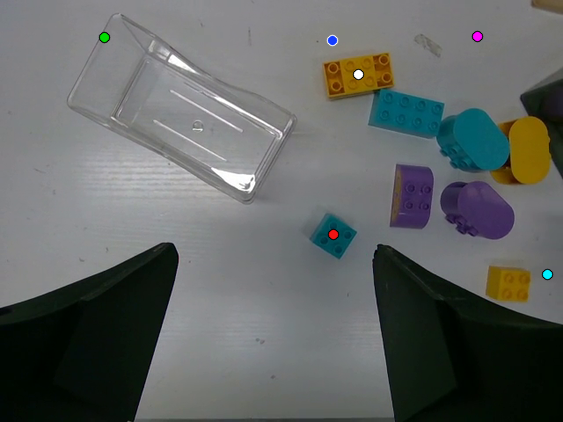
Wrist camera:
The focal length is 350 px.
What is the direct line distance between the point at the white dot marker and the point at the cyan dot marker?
around 290 millimetres
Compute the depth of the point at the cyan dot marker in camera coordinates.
around 362 millimetres
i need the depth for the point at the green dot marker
around 314 millimetres
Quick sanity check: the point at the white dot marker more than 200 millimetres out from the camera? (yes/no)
yes
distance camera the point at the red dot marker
around 323 millimetres
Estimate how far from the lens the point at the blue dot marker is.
around 328 millimetres
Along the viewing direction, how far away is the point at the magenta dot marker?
around 338 millimetres
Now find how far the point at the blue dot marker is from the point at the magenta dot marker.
around 145 millimetres
